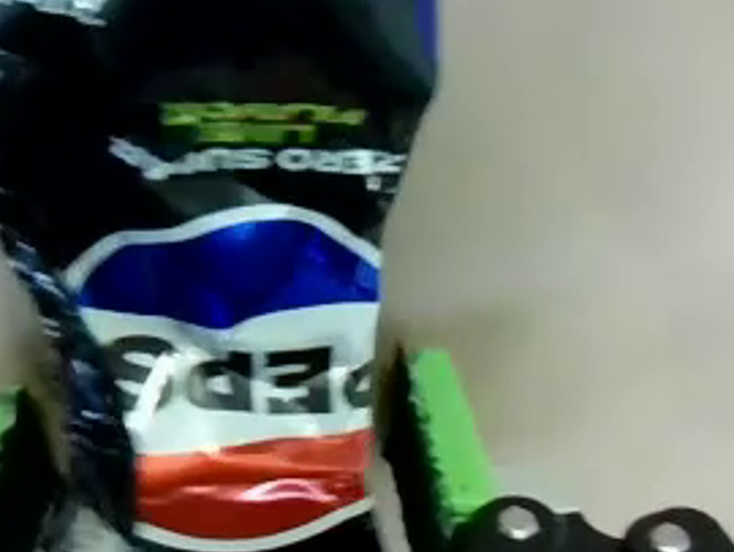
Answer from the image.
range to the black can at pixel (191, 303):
0.11 m
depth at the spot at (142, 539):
0.12 m
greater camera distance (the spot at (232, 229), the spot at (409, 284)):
The spot at (409, 284)
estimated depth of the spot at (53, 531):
0.13 m
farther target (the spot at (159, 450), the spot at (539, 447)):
The spot at (539, 447)
